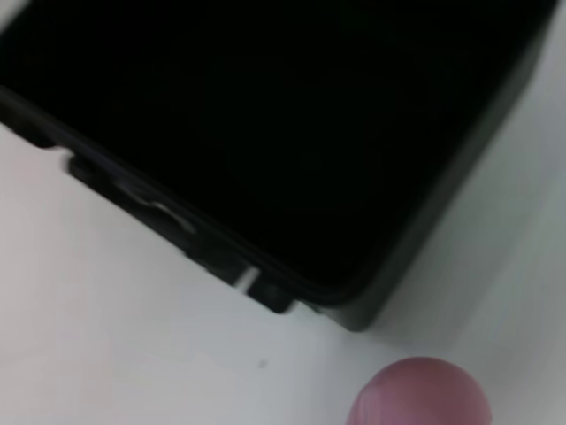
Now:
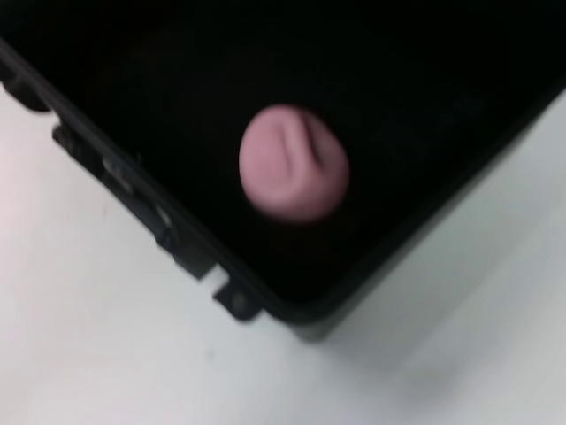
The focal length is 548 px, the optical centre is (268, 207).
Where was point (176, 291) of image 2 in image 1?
[216, 304]
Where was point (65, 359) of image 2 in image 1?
[123, 389]
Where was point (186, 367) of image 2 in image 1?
[239, 376]
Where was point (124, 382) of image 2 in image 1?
[183, 401]
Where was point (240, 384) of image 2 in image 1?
[296, 383]
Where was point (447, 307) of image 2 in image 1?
[489, 267]
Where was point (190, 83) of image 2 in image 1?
[192, 101]
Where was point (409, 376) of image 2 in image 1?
[463, 344]
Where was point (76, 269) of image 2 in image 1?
[118, 301]
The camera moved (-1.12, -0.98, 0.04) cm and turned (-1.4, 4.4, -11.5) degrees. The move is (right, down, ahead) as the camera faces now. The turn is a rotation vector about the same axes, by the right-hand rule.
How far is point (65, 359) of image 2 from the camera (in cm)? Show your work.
In image 1: (123, 389)
Lens distortion: small
With the camera's turn undone = (123, 389) rotated by (1.4, -4.4, 11.5) degrees = (45, 342)
Parallax in x = 45 - 65 = -20 px
Pixels from centre = 45 - 268 = -223 px
Depth = (focal length · move right - pixels from centre · move ahead) / parallax = (548 · (-1.12) - (-223) · 0.04) / (-20) = (-613.76 - (-8.92)) / (-20) = -604.84 / (-20) = 30.2 cm
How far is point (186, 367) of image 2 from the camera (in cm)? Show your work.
In image 1: (239, 376)
Lens distortion: small
With the camera's turn undone = (239, 376) rotated by (1.4, -4.4, 11.5) degrees = (165, 350)
Parallax in x = 165 - 186 = -21 px
Pixels from centre = 165 - 268 = -103 px
Depth = (focal length · move right - pixels from centre · move ahead) / parallax = (548 · (-1.12) - (-103) · 0.04) / (-21) = (-613.76 - (-4.12)) / (-21) = -609.64 / (-21) = 29.0 cm
